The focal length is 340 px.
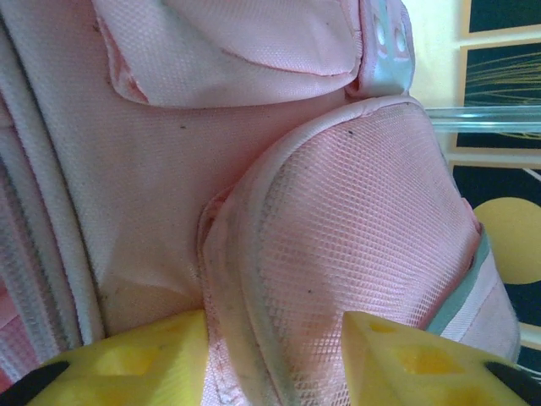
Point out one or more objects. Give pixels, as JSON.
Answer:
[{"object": "mesh side pocket", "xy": [355, 245]}]

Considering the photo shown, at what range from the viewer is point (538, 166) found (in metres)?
0.677

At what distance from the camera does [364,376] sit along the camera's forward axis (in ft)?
0.233

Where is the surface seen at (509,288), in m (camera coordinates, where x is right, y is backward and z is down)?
(0.482, -0.663, 0.168)

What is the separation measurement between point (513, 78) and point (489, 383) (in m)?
0.715

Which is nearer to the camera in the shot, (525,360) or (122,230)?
(122,230)

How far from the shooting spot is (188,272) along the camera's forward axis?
9.1cm

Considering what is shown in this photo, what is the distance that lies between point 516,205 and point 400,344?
30.67 inches

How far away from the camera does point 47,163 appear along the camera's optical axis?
6.9 centimetres

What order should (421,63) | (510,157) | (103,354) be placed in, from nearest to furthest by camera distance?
(103,354) < (421,63) < (510,157)

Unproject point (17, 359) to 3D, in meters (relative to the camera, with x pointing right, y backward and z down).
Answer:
(-0.057, -0.075, 0.035)

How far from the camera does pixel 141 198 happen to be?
0.085 meters

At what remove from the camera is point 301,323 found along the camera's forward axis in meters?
0.091

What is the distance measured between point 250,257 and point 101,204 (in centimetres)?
3.9

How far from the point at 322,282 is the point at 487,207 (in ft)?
2.479

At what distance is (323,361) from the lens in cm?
9.3

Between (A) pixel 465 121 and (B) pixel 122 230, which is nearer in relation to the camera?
(B) pixel 122 230

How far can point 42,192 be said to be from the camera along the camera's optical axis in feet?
0.229
